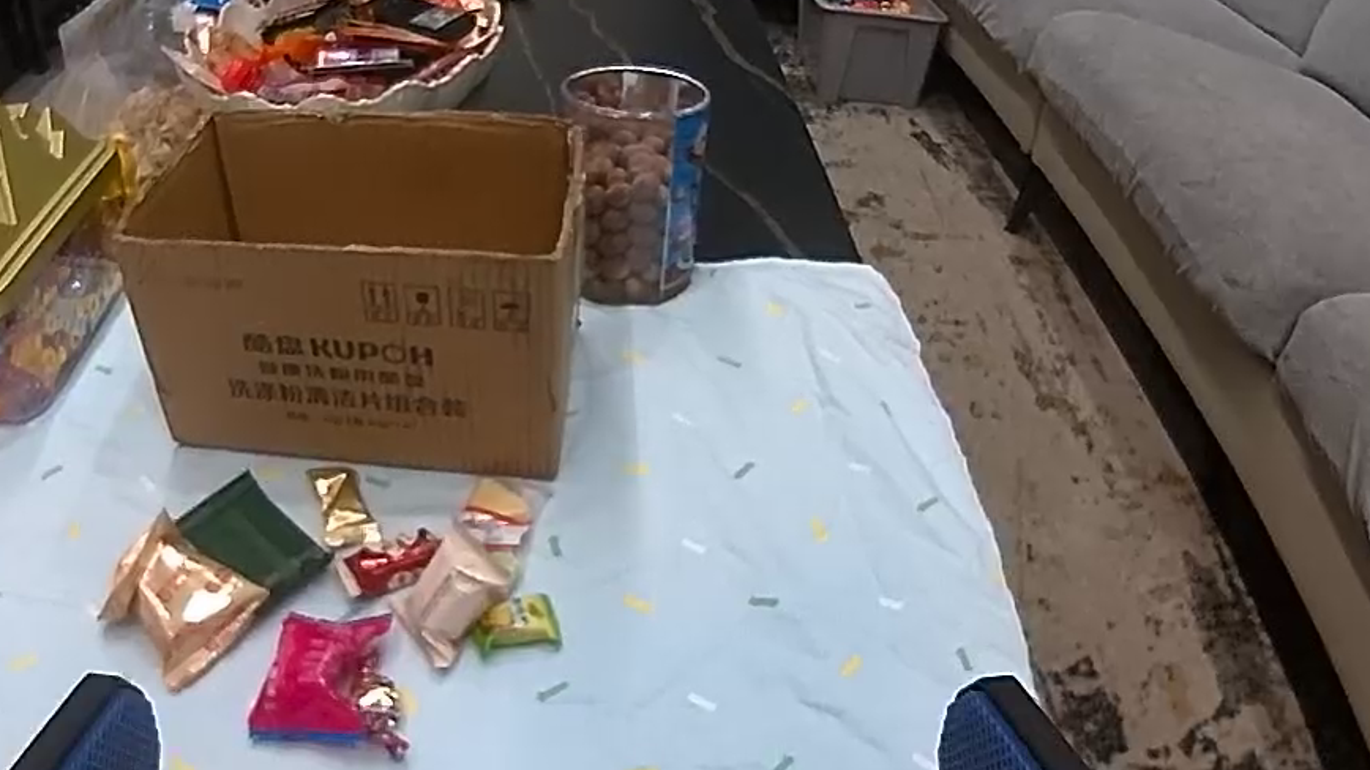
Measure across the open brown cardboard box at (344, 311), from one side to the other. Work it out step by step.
True size ~ 21.1 cm
Edges: (335, 461), (358, 111)
Size in pixels = sqrt((358 - 335)**2 + (461 - 111)**2) = 351 px
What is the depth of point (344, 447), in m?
0.545
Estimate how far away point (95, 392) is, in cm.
60.0
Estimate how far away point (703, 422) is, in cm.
58.2
